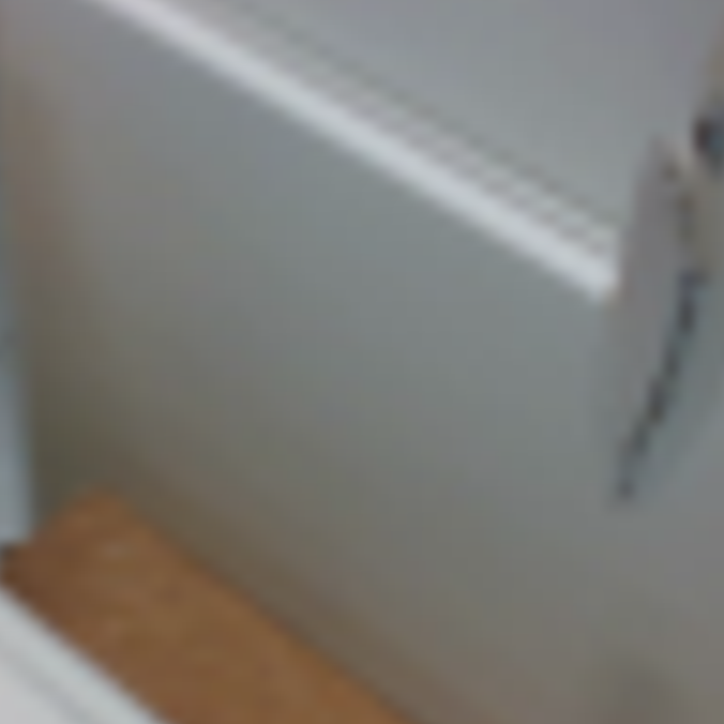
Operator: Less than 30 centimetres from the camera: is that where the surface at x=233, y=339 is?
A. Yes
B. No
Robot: B. No
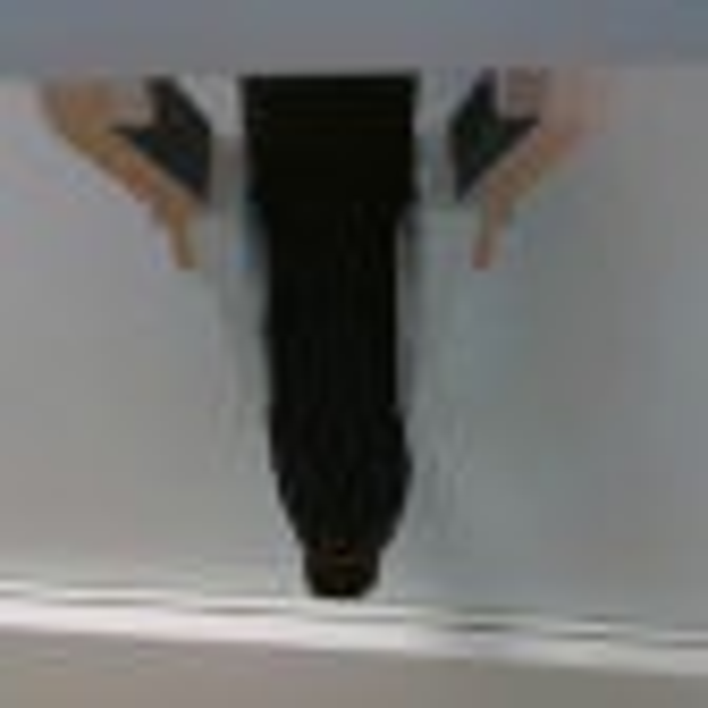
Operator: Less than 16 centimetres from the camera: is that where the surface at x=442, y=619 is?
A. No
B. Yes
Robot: A. No
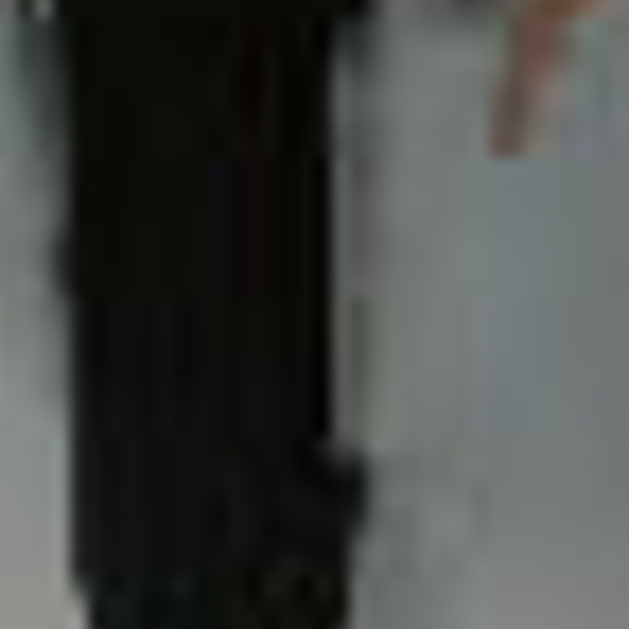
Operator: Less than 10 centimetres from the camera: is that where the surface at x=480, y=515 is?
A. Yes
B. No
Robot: B. No
